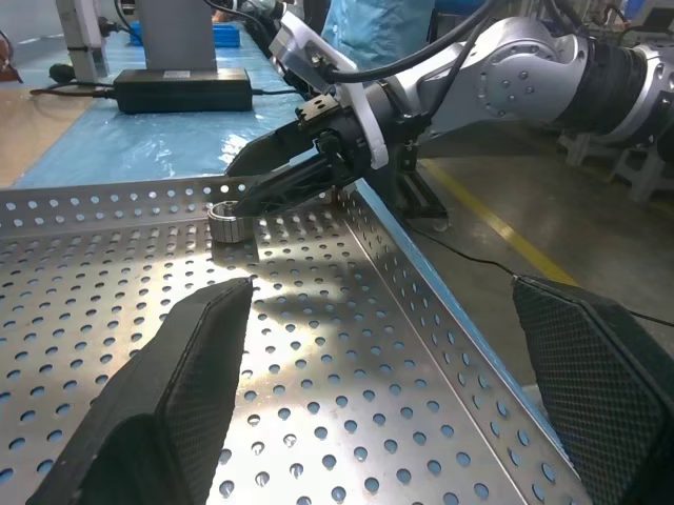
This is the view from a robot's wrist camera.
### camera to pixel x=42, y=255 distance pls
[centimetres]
29.8

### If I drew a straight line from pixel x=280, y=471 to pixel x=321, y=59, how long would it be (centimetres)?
23.2

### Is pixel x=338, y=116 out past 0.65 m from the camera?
no

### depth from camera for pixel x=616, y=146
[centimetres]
30.3

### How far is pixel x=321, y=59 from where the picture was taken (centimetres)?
25.7

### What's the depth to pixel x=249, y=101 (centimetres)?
66.6

